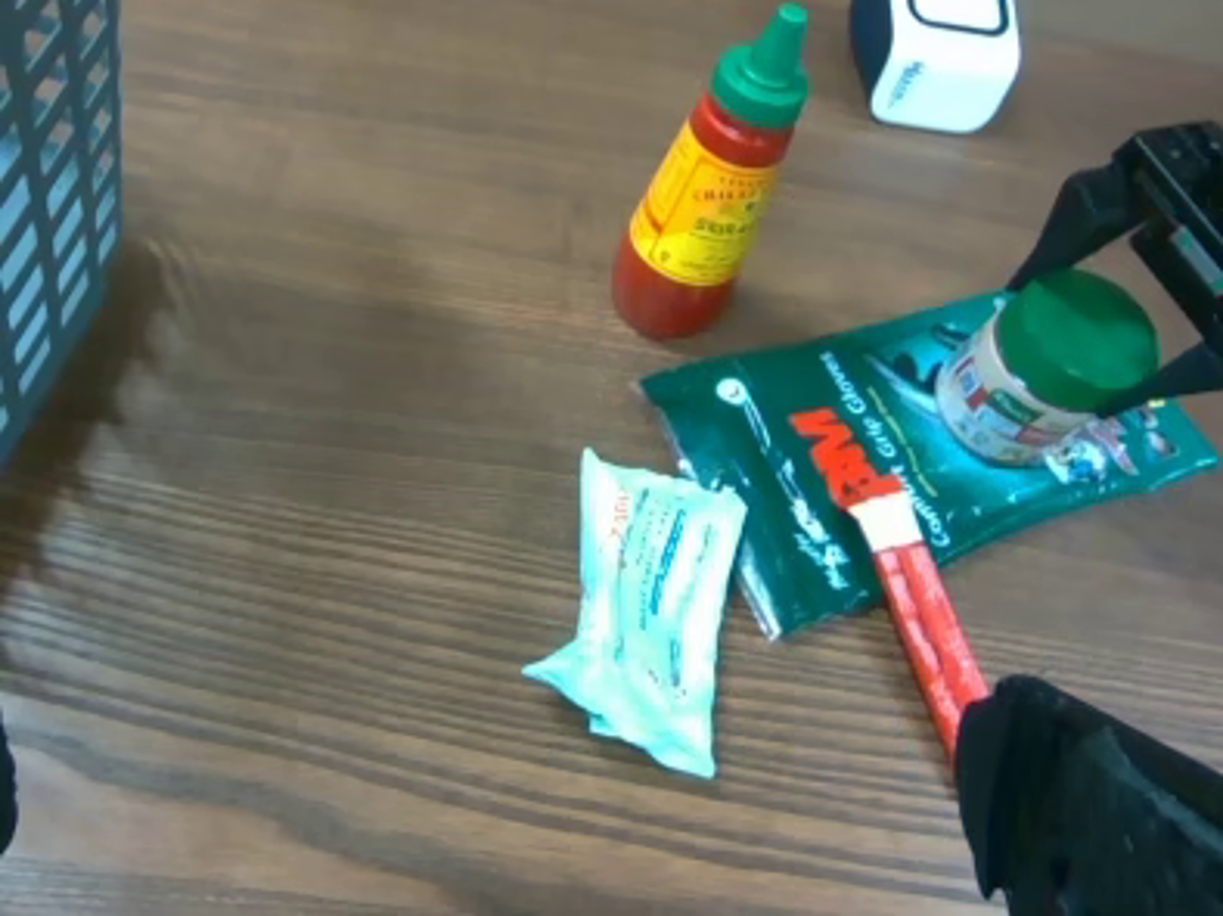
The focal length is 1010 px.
(1) Does the width of the yellow label @ (693,228) fall short of 1 inch? Write 1 for yes and 0 for no.
Solution: 0
(2) In camera-relative terms, what left/right, up/down and forward/back movement carries the yellow label @ (693,228) to the position of the green pouch @ (858,374)?
Solution: 3.7 inches right; 2.7 inches down; 2.0 inches forward
